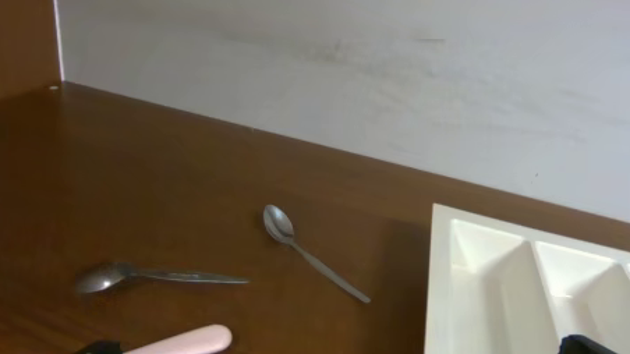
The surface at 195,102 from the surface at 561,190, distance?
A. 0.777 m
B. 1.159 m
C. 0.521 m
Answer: C
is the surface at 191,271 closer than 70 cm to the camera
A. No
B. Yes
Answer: B
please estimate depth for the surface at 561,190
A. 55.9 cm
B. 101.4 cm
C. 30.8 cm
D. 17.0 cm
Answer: A
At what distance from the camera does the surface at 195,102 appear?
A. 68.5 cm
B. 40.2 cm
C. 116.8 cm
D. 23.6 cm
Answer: A
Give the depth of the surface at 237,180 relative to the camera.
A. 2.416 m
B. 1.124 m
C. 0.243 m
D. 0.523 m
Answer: D
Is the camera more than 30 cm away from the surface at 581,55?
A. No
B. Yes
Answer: B
